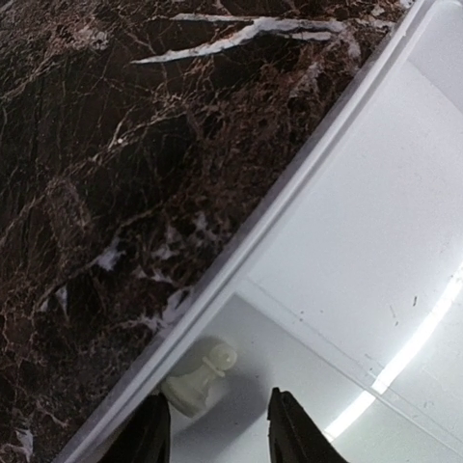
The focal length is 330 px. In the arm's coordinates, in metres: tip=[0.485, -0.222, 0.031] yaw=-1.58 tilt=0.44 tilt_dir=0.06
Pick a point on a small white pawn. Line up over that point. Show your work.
Small white pawn: pixel (186, 391)
Where the gripper would land: (220, 396)
Error right in the picture ≈ -0.011 m
Error up in the picture ≈ 0.002 m
Picture right, in the arm's axes = (cos(yaw), sin(yaw)) = (cos(-1.58), sin(-1.58)) = (-0.009, -1.000)
Picture up, in the arm's axes = (-sin(yaw), cos(yaw)) = (1.000, -0.009)
Move = error right × picture right + error up × picture up = -0.011 × (-0.009, -1.000) + 0.002 × (1.000, -0.009) = (0.002, 0.011) m
Goal = tip + move = (0.485, -0.222) + (0.002, 0.011) = (0.487, -0.211) m
Length of the move = √(0.002² + 0.011²) = 0.011 m
Lined up before moving (within 0.02 m)? 0.011 < 0.02, so yes
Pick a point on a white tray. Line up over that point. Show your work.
White tray: pixel (368, 296)
Where the gripper would land: (220, 396)
Error right in the picture ≈ 0.049 m
Error up in the picture ≈ 0.032 m
Picture right, in the arm's axes = (cos(yaw), sin(yaw)) = (cos(-1.58), sin(-1.58)) = (-0.009, -1.000)
Picture up, in the arm's axes = (-sin(yaw), cos(yaw)) = (1.000, -0.009)
Move = error right × picture right + error up × picture up = 0.049 × (-0.009, -1.000) + 0.032 × (1.000, -0.009) = (0.032, -0.049) m
Goal = tip + move = (0.485, -0.222) + (0.032, -0.049) = (0.517, -0.271) m
Length of the move = √(0.032² + (-0.049)²) = 0.059 m
Lined up before moving (within 0.02 m)? 0.059 ≥ 0.02, so no
